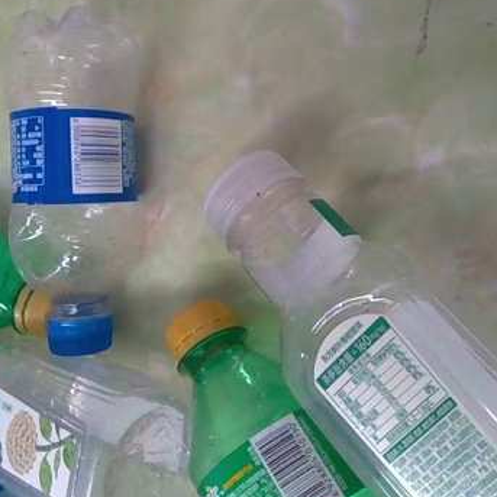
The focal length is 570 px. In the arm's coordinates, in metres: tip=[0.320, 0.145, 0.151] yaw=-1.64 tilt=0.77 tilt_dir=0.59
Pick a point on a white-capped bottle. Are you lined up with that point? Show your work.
White-capped bottle: pixel (403, 391)
Going straight down, the gripper lands at: (399, 372)
Gap right in the picture ~ 0.001 m
Gap up in the picture ~ -0.005 m
Picture right, in the arm's axes = (cos(yaw), sin(yaw)) = (cos(-1.64), sin(-1.64)) = (-0.069, -0.998)
Picture up, in the arm's axes = (-sin(yaw), cos(yaw)) = (0.998, -0.069)
Move = gap right * picture right + gap up * picture up = 0.001 * (-0.069, -0.998) + (-0.005) * (0.998, -0.069) = (-0.005, -0.001) m
Goal = tip + move = (0.320, 0.145) + (-0.005, -0.001) = (0.315, 0.144) m
Length of the move = sqrt((-0.005)**2 + (-0.001)**2) = 0.005 m
Lined up (within 0.02 m)? 0.005 < 0.02, so yes
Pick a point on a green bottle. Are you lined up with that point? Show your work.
Green bottle: pixel (251, 449)
Going straight down, the gripper lands at: (399, 372)
Gap right in the picture ~ -0.051 m
Gap up in the picture ~ -0.028 m
Picture right, in the arm's axes = (cos(yaw), sin(yaw)) = (cos(-1.64), sin(-1.64)) = (-0.069, -0.998)
Picture up, in the arm's axes = (-sin(yaw), cos(yaw)) = (0.998, -0.069)
Move = gap right * picture right + gap up * picture up = -0.051 * (-0.069, -0.998) + (-0.028) * (0.998, -0.069) = (-0.024, 0.053) m
Goal = tip + move = (0.320, 0.145) + (-0.024, 0.053) = (0.296, 0.198) m
Length of the move = sqrt((-0.024)**2 + 0.053**2) = 0.058 m
Lined up (within 0.02 m)? 0.058 >= 0.02, so no
